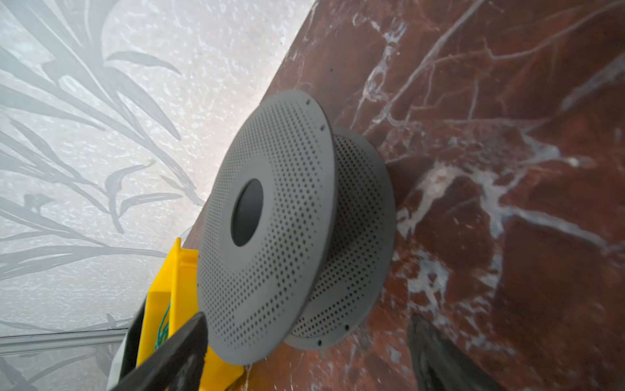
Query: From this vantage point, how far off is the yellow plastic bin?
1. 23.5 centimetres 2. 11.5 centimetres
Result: 1
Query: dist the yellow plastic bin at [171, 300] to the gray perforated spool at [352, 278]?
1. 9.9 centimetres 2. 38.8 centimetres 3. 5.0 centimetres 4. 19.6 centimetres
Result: 4
